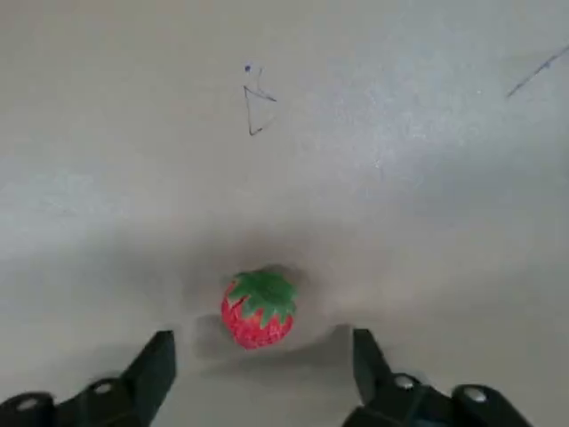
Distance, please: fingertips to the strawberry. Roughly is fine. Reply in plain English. Estimated at 1 inch.
